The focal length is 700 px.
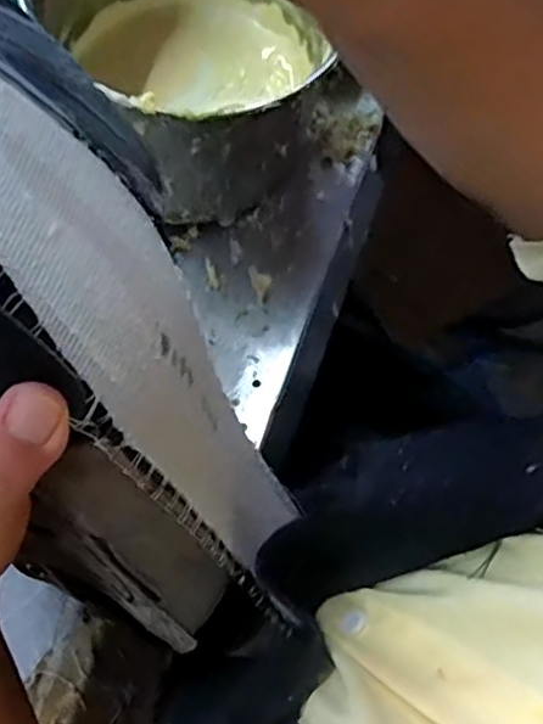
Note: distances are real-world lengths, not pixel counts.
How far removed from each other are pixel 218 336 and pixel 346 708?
26.6 cm

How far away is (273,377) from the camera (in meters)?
0.430

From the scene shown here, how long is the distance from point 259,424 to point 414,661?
8.18 inches

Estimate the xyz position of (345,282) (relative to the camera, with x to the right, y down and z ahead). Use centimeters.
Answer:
(4.5, -4.8, 47.6)

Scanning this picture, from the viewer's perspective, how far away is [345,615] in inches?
10.32

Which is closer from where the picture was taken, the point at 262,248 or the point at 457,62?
the point at 457,62

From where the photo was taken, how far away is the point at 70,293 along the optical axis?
198 millimetres

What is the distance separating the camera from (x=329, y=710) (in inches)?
8.60

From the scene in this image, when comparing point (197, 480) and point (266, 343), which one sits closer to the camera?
point (197, 480)

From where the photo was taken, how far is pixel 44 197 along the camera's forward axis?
0.679 ft

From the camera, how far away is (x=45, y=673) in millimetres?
354

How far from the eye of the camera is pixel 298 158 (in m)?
0.480

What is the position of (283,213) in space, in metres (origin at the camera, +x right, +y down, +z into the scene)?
(0.004, -0.092, 0.474)

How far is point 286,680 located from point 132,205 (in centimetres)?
17.6

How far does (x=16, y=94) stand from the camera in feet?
0.728

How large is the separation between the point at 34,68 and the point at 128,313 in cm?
8.8

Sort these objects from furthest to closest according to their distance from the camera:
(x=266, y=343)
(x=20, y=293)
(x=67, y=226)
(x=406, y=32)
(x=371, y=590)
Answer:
(x=266, y=343)
(x=371, y=590)
(x=406, y=32)
(x=67, y=226)
(x=20, y=293)

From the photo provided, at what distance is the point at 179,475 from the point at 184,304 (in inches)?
2.59

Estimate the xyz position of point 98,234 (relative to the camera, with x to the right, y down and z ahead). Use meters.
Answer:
(-0.054, -0.038, 0.219)

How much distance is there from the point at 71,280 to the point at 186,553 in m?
0.106

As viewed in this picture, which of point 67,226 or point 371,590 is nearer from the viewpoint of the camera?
point 67,226

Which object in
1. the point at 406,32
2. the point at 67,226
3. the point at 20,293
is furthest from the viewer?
the point at 406,32

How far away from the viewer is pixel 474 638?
0.219m
